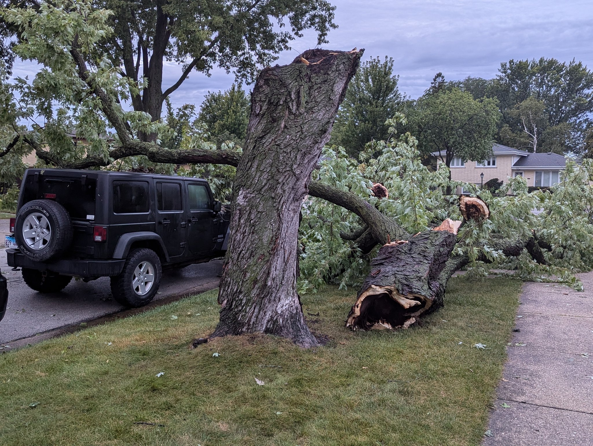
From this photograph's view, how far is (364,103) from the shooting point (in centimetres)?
3628

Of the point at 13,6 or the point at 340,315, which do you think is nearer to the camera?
the point at 340,315

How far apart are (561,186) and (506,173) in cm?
3980

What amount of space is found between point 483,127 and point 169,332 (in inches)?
1619

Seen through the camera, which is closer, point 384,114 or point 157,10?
point 157,10

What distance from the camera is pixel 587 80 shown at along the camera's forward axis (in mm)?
71500

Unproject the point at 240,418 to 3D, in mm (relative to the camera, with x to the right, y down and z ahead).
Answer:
(-382, 1343, 3299)

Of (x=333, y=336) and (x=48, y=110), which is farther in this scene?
(x=48, y=110)

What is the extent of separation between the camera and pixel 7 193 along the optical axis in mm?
8711

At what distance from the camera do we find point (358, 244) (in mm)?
7801

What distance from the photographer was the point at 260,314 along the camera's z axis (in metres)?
4.48

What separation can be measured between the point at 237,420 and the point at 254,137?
8.51 feet

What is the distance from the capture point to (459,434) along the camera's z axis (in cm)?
315

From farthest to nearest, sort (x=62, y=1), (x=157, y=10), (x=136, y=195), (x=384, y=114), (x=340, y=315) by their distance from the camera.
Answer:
1. (x=384, y=114)
2. (x=157, y=10)
3. (x=62, y=1)
4. (x=136, y=195)
5. (x=340, y=315)

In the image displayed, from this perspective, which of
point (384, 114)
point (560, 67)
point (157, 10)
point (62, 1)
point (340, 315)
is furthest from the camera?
point (560, 67)

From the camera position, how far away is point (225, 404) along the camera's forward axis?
3475mm

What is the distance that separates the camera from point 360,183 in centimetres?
807

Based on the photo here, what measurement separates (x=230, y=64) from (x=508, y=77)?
6811 cm

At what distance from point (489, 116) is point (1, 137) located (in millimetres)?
40392

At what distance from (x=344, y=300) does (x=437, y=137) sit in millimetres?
37809

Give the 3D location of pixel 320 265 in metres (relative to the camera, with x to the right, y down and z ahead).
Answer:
(0.38, 0.67, 7.46)

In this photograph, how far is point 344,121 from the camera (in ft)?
129

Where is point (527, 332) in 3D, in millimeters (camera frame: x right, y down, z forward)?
(2676, 1272, 5570)
